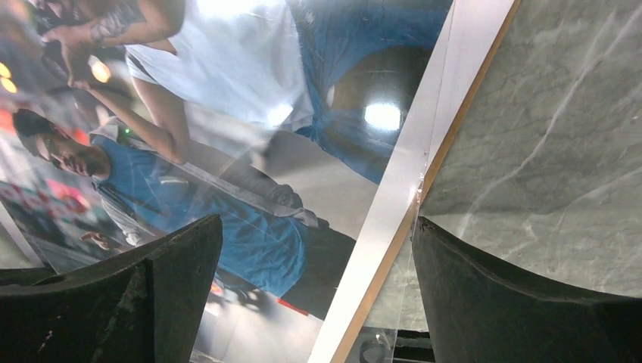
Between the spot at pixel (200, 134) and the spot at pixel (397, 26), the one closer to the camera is the spot at pixel (397, 26).
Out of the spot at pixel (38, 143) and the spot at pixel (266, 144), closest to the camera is the spot at pixel (266, 144).
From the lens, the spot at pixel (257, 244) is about 196 mm away.
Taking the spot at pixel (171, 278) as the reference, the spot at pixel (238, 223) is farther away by 88 mm.
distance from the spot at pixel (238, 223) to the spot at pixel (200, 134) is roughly 57 mm
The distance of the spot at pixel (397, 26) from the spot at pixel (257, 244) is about 142 mm.
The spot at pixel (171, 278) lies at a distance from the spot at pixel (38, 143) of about 164 mm.
